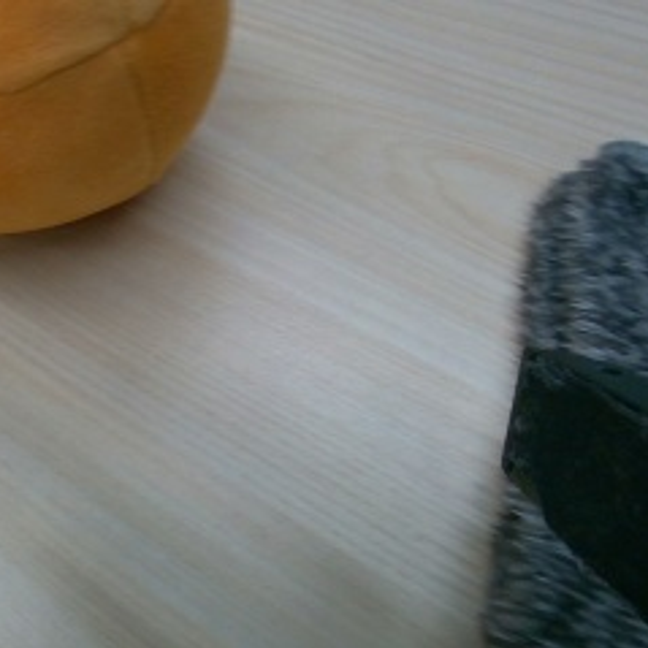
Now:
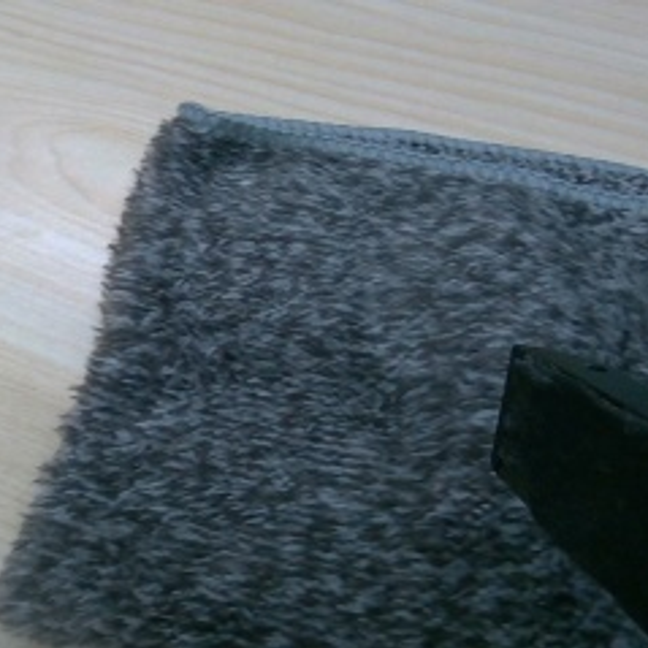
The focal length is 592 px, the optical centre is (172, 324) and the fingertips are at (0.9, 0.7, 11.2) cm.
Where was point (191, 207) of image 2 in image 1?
[628, 247]
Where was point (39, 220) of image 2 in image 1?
[427, 239]
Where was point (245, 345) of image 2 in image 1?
out of view
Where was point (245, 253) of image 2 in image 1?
out of view
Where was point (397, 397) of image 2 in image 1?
out of view
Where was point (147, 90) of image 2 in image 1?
[518, 127]
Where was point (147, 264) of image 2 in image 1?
[607, 299]
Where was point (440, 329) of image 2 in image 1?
out of view
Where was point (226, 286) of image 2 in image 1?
out of view
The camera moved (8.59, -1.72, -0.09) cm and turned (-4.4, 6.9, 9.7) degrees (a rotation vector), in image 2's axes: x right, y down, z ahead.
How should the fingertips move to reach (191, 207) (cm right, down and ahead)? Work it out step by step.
Same point in image 1: (628, 247)
Lens distortion: small
With the camera's turn undone = (628, 247) rotated by (4.4, -6.9, -9.7) degrees = (509, 142)
Shift in x = 509 - 191 = 318 px
Pixels from centre = 509 - 172 = 337 px
Depth = (focal length × move right - pixels from centre × move ahead) / shift = (592 × 8.59 - 337 × (-0.09)) / 318 = (5085.28 - (-30.33)) / 318 = 5115.61 / 318 = 16.1 cm
Right of the camera = (x - centre x) × depth / focal length = (191 - 172) × 16.1 / 592 = 0.5 cm
Down from the camera = (y - centre y) × depth / focal length = (207 - 324) × 16.1 / 592 = -3.2 cm
Offset = (right, down, depth) - fingertips = (0.5, -3.2, 16.1) - (0.9, 0.7, 11.2) = (-0.4, -3.9, 4.9) cm
Would closing now pinch that exact spot? no
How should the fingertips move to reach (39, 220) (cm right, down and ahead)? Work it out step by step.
Same point in image 1: (427, 239)
Lens distortion: small
With the camera's turn undone = (427, 239) rotated by (4.4, -6.9, -9.7) degrees = (329, 162)
Shift in x = 329 - 39 = 290 px
Pixels from centre = 329 - 172 = 157 px
Depth = (focal length × move right - pixels from centre × move ahead) / shift = (592 × 8.59 - 157 × (-0.09)) / 290 = (5085.28 - (-14.13)) / 290 = 5099.41 / 290 = 17.6 cm
Right of the camera = (x - centre x) × depth / focal length = (39 - 172) × 17.6 / 592 = -4.0 cm
Down from the camera = (y - centre y) × depth / focal length = (220 - 324) × 17.6 / 592 = -3.1 cm
Offset = (right, down, depth) - fingertips = (-4.0, -3.1, 17.6) - (0.9, 0.7, 11.2) = (-4.9, -3.8, 6.4) cm
Would closing now pinch that exact spot? no
